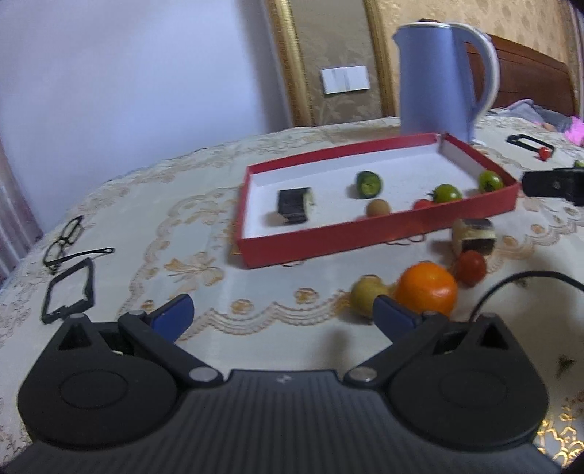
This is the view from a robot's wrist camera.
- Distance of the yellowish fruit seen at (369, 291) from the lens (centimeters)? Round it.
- 17 centimeters
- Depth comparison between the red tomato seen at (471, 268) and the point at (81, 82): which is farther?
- the point at (81, 82)
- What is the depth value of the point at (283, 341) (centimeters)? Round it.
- 18 centimeters
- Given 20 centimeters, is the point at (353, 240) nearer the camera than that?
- no
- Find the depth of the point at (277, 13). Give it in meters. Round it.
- 0.67 meters
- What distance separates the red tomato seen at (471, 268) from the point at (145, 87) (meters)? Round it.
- 1.03 meters
